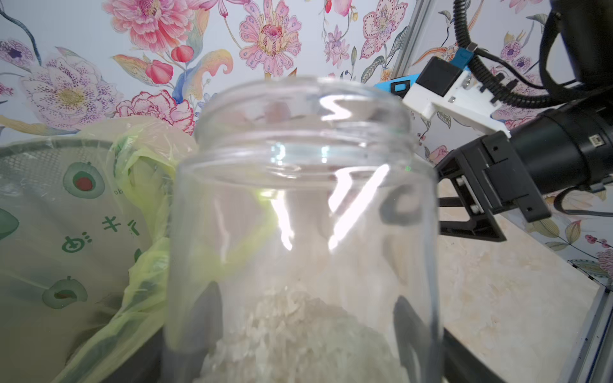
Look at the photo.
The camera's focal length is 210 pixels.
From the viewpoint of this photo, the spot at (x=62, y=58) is 13 in away.
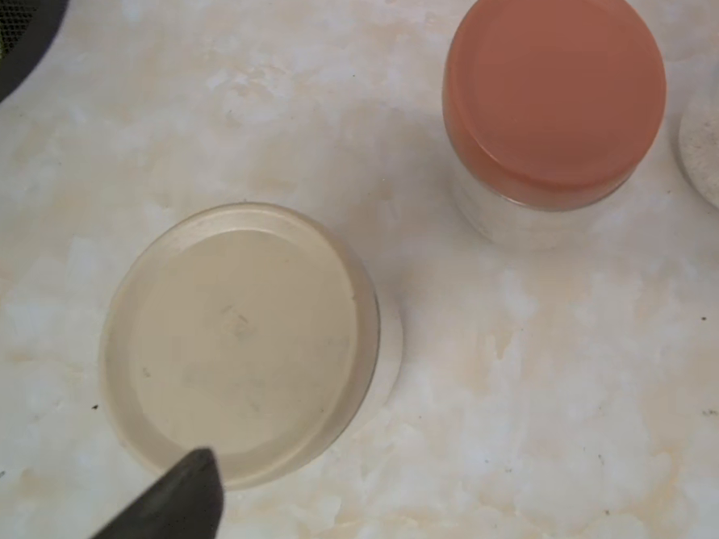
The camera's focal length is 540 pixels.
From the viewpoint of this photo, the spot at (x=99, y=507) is 12 in away.
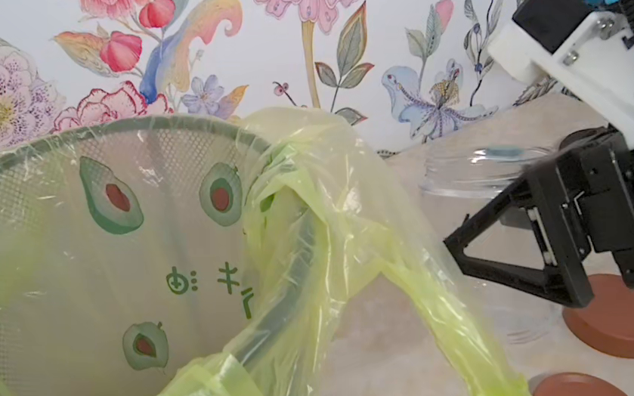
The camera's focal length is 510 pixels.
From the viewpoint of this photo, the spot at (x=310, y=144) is 10 in away.
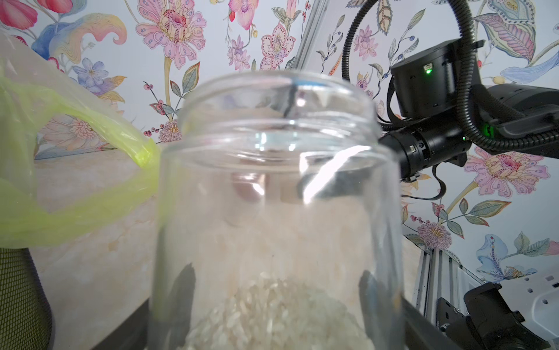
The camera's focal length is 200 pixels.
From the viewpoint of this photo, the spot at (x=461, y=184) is 23 in away.
